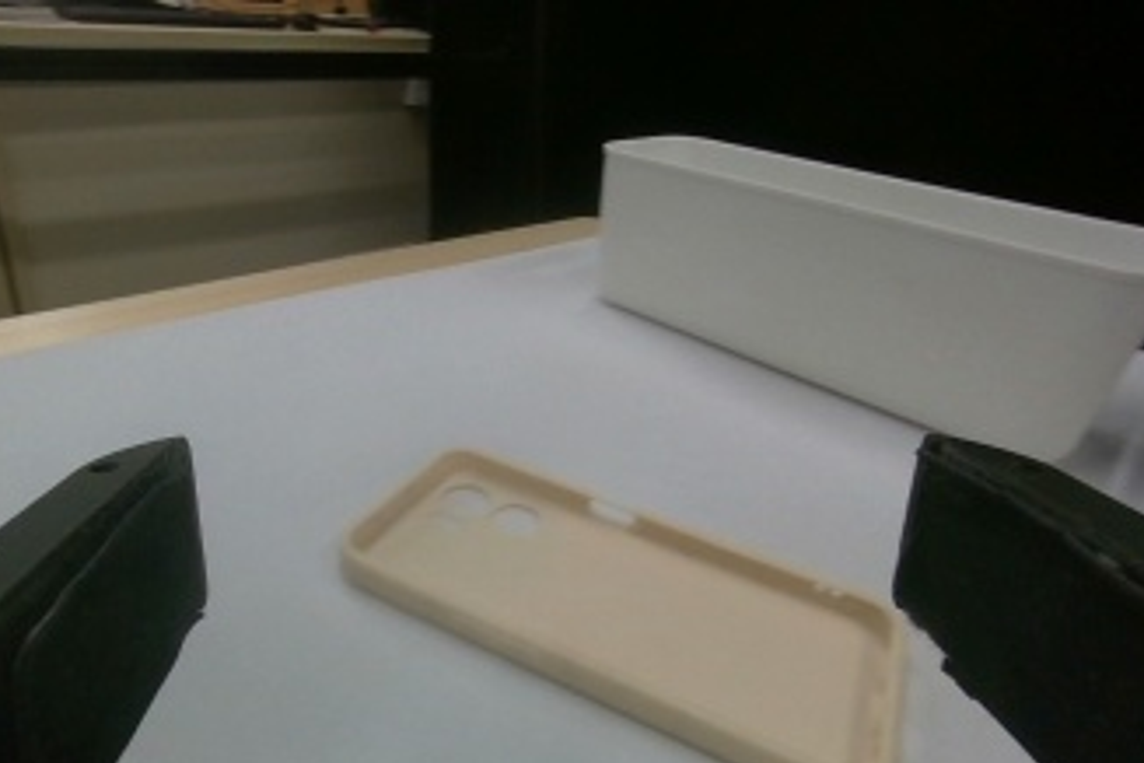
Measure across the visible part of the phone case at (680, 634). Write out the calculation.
True size ≈ 17.2 cm
Edges: (371, 511), (900, 723)
Size in the image = sqrt((900 - 371)^2 + (723 - 511)^2) = 570 px
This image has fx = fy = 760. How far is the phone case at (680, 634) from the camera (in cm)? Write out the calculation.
Distance = focal length * true size / size in the image = 760 * 17.2 / 570 = 22.9 cm
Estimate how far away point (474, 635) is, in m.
0.226
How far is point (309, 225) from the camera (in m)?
1.722
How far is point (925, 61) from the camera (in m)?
0.909
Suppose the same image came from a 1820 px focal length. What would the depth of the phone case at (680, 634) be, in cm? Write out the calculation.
Distance = focal length * true size / size in the image = 1820 * 17.2 / 570 = 54.9 cm
